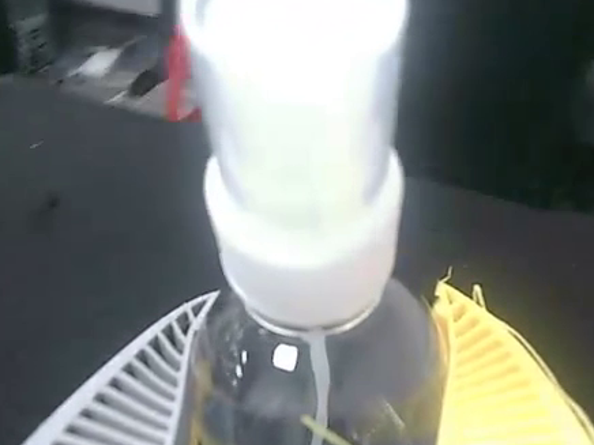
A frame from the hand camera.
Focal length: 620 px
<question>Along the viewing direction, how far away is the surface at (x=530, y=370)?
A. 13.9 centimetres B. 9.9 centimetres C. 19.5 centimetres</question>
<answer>B</answer>
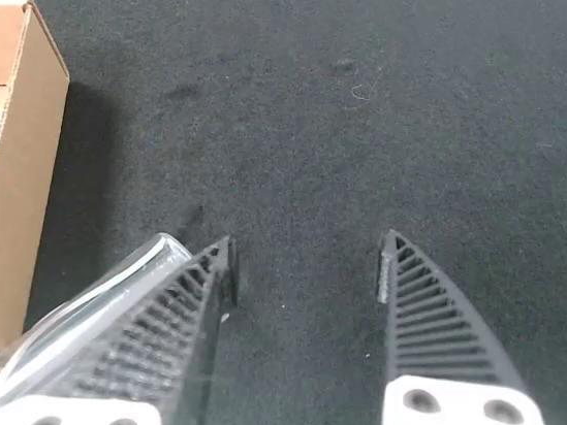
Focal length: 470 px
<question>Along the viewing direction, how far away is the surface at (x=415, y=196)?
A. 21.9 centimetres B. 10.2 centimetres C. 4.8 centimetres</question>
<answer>A</answer>
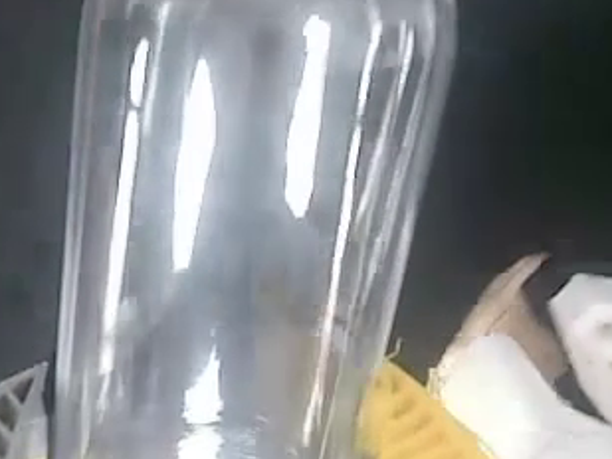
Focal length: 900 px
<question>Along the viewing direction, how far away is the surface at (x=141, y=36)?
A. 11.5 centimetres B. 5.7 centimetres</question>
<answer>A</answer>
